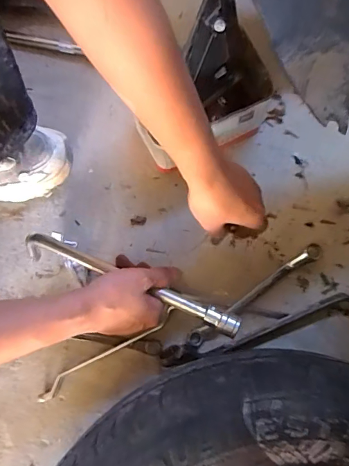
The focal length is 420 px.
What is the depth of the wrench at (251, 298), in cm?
55.6
